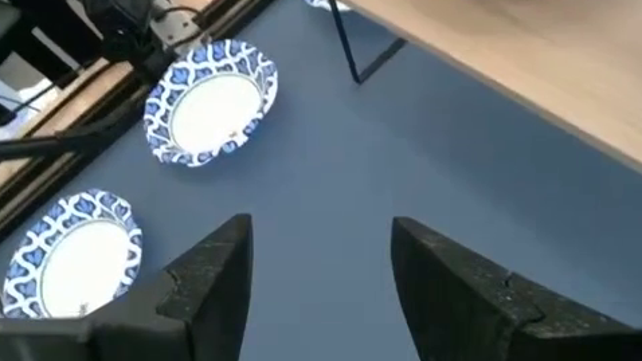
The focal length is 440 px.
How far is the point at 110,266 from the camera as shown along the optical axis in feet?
1.686

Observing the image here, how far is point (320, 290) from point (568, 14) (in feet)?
1.079

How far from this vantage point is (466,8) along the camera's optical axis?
1.191 ft

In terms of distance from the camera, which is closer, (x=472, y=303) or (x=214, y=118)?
(x=472, y=303)

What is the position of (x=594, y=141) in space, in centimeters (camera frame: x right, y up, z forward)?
(18.1, 2.6, 30.2)

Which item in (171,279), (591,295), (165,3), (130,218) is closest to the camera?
(171,279)

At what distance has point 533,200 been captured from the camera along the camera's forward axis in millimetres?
444

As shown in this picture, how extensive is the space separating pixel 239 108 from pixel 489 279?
0.517 metres

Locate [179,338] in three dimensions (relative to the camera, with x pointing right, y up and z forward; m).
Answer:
(-0.018, -0.020, 0.054)

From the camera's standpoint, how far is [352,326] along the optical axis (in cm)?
43.1

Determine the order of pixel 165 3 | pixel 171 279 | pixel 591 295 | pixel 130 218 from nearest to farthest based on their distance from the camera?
pixel 171 279 < pixel 591 295 < pixel 130 218 < pixel 165 3

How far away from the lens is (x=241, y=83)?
1.889 ft

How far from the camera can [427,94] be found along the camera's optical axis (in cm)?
53.3

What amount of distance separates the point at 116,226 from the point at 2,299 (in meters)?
0.199

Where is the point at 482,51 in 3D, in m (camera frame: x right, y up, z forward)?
(0.126, 0.102, 0.345)

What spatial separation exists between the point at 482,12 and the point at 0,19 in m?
0.922

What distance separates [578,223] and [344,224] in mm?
221

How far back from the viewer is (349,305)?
44.1cm

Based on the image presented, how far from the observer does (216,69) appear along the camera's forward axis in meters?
0.589

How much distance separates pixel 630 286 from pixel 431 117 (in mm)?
245

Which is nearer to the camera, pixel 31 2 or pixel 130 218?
pixel 130 218

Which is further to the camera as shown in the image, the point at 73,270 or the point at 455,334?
the point at 73,270

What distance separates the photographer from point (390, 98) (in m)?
0.544
